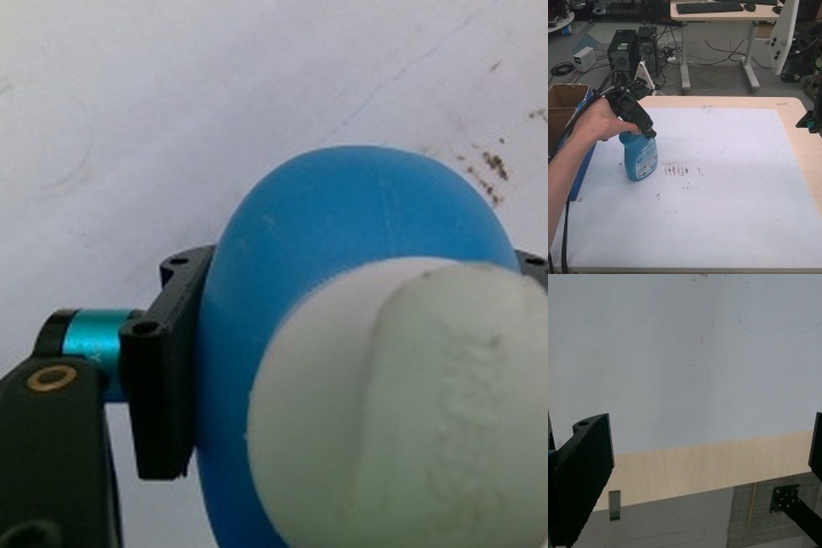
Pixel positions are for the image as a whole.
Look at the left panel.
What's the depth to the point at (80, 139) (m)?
The camera is 0.24 meters from the point at (80, 139).
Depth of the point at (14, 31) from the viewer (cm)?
24 centimeters from the camera.
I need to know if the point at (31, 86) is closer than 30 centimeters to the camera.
yep
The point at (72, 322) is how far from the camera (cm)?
The camera is 9 centimeters from the point at (72, 322).
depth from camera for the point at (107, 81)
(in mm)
Roughly 235 millimeters from the viewpoint.
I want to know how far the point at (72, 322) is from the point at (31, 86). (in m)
Just about 0.19 meters.
